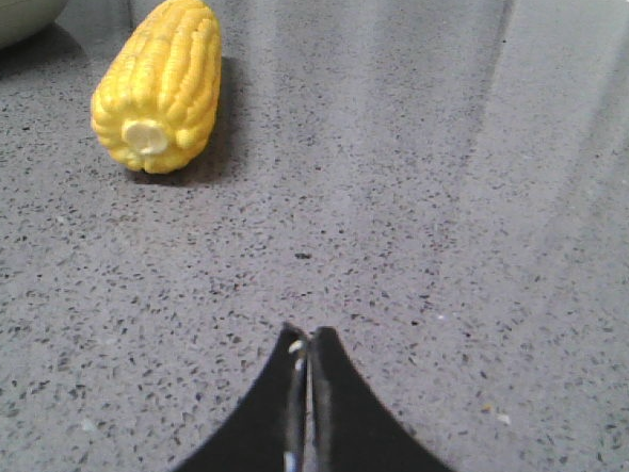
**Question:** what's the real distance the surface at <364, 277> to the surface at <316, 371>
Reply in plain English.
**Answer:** Best guess: 0.103 meters.

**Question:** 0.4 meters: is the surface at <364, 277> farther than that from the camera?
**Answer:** No

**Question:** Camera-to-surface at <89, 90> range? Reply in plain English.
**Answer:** 0.300 meters or so.

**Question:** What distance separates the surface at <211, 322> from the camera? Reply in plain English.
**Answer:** Roughly 0.175 meters.

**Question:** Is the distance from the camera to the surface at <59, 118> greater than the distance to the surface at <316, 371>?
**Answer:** Yes

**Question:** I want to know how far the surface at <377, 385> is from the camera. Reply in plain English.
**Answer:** 0.160 meters or so.

